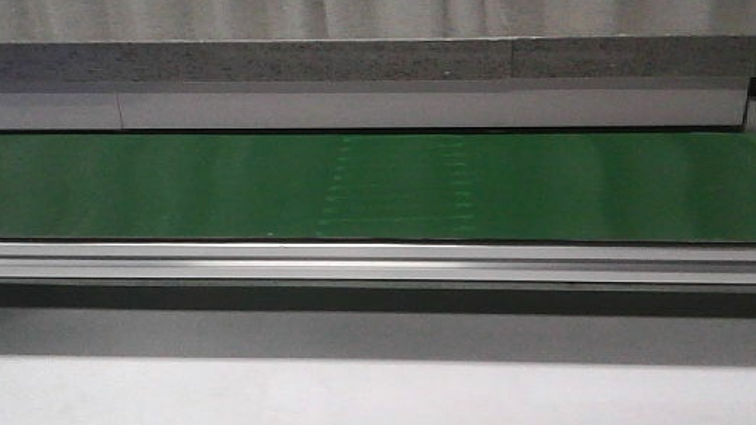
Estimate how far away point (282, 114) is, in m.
0.696
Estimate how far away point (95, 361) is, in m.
0.382
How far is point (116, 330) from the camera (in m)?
0.407
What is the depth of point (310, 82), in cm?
68.2
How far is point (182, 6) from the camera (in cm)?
133.3
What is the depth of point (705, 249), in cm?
35.2
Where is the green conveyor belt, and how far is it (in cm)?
(552, 186), 40.5 cm
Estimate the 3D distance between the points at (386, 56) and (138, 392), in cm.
39.0
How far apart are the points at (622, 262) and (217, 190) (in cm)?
22.4
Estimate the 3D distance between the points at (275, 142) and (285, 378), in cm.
17.4
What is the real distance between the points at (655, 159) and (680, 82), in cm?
26.8
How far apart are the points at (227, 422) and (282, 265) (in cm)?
8.0
